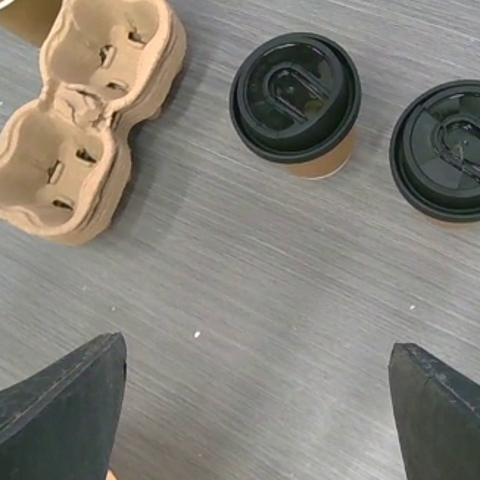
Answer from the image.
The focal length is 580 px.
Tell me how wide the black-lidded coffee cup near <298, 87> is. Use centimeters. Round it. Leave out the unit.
8
